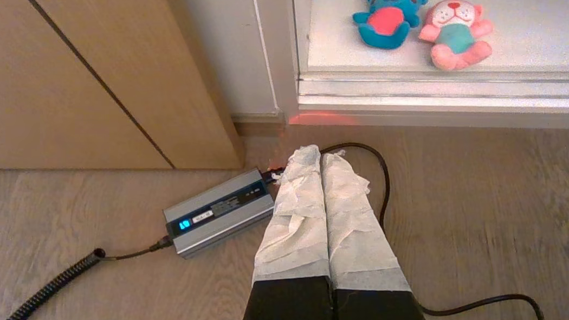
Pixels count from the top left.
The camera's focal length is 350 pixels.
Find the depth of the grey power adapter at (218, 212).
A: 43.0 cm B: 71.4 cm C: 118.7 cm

B

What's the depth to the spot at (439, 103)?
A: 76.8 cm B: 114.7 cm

A

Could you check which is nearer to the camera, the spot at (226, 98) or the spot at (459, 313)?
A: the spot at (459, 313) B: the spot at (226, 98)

A

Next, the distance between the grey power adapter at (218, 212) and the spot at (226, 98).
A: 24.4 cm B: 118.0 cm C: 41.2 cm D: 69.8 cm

A

